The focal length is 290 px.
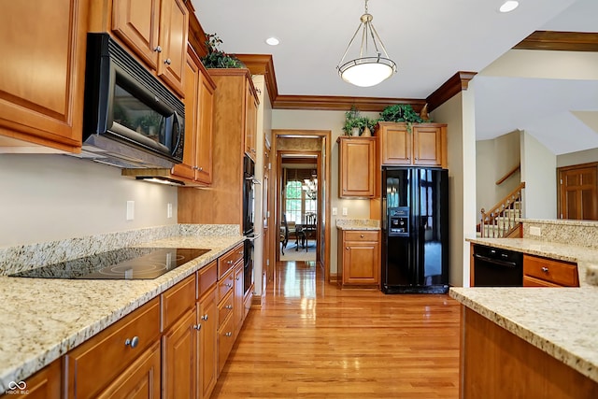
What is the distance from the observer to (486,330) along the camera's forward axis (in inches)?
37.4

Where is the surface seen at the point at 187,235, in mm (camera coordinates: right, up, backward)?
(-1012, -330, -2650)

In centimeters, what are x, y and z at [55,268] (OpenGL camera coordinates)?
(-102, -29, -123)

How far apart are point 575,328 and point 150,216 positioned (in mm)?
2365

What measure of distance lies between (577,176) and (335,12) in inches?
273

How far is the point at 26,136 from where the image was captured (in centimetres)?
84

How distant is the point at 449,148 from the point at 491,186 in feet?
13.6

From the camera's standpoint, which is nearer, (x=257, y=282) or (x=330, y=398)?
(x=330, y=398)

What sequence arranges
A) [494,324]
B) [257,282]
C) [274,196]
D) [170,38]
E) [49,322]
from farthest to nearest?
[274,196], [257,282], [170,38], [494,324], [49,322]

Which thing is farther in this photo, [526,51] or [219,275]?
[526,51]

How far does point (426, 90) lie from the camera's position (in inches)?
166

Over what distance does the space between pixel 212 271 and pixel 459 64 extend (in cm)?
364

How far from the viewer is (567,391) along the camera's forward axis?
2.11ft

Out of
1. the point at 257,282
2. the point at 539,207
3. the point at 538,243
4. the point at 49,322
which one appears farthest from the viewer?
the point at 539,207

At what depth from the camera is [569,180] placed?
646 centimetres

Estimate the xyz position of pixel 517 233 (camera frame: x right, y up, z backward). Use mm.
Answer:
(3904, -602, -5230)

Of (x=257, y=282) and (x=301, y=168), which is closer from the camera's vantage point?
(x=257, y=282)

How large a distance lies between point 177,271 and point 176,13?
1422 millimetres

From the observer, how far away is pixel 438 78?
3.83 m

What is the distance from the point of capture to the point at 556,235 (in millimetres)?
2381

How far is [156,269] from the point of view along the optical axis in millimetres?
1271

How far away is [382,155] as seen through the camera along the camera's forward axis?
13.4 feet

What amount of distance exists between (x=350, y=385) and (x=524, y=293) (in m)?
1.33
